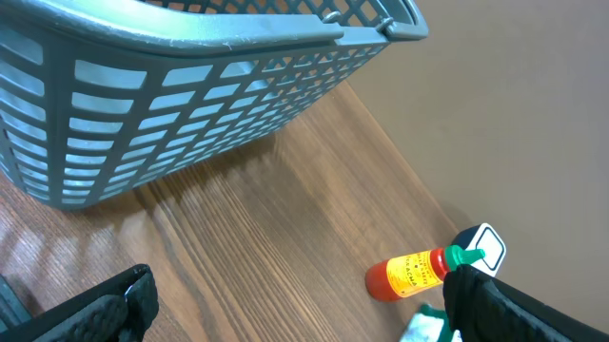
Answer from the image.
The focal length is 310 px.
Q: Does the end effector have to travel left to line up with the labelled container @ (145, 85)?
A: yep
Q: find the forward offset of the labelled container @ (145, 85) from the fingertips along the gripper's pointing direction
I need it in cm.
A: 6.2
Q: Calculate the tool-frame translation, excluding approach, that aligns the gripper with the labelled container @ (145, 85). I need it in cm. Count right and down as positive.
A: (-6.8, -4.8)
